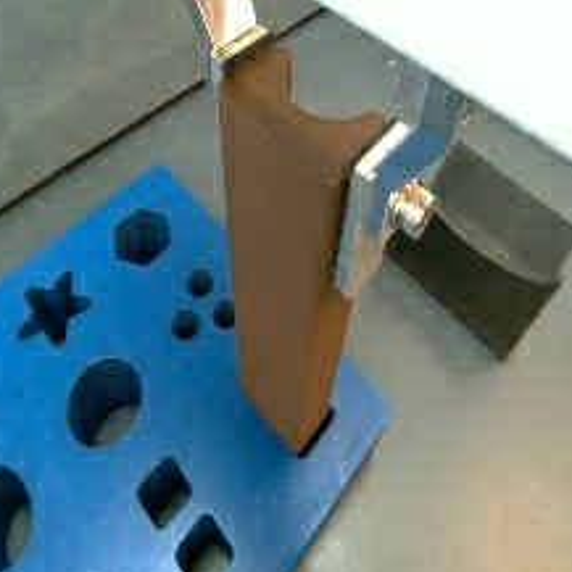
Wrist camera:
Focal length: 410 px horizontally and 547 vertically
[request] Camera-to-spot at pixel <499, 90> range? Roughly is fine.
[reply] 7 centimeters.
[request] how much further back is the spot at pixel <494, 201> compared to the spot at pixel <267, 357>
Roughly is fine.
[reply] 18 centimeters.
[request] What's the distance between the spot at pixel <238, 59> and the spot at pixel <11, 32>? Roughly is fine.
[reply] 34 centimeters.
[request] which one closer to camera, the spot at pixel <238, 59> or the spot at pixel <465, 391>?
[reply] The spot at pixel <238, 59>.
[request] Say how far the spot at pixel <259, 286> is from the spot at pixel <494, 201>. Roughly is fine.
[reply] 29 centimeters.
[request] How far off is the spot at pixel <259, 286> from whoever took this picture? Roughly is fine.
[reply] 16 centimeters.
